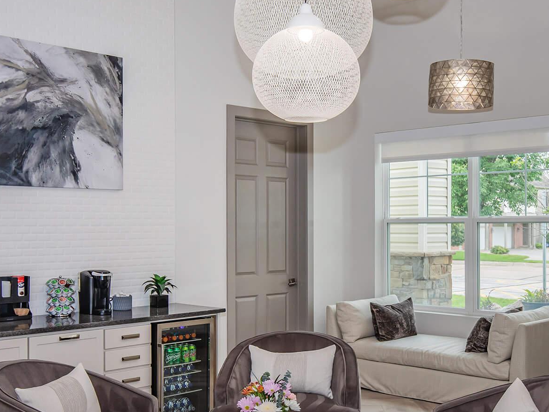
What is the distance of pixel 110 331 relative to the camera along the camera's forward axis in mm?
4534

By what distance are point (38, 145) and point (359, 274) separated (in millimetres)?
3387

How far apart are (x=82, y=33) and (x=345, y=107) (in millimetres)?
3042

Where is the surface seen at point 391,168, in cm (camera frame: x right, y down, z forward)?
(114, -36, 680)

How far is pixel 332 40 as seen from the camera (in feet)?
8.33

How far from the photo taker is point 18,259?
4700 mm

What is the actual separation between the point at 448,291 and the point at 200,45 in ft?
10.0

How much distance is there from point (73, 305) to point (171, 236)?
3.61ft

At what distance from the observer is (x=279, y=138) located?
21.7ft

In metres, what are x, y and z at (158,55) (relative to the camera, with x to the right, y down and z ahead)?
(-0.89, -1.16, 5.56)

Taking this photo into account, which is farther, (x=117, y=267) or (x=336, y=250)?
(x=336, y=250)

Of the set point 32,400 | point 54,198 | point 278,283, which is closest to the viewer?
point 32,400

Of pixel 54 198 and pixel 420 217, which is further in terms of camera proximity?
pixel 420 217

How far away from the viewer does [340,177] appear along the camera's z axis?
22.9ft

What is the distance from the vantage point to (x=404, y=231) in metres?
6.70

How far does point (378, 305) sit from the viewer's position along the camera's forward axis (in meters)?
6.05

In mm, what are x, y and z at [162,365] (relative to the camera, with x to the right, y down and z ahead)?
(-763, 1085, 4782)

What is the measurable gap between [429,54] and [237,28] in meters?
3.85

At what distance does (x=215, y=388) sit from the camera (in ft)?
13.0

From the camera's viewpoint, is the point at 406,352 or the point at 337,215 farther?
the point at 337,215

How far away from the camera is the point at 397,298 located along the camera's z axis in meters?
6.62

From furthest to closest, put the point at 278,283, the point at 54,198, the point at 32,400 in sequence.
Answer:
the point at 278,283
the point at 54,198
the point at 32,400

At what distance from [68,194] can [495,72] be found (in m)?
3.60
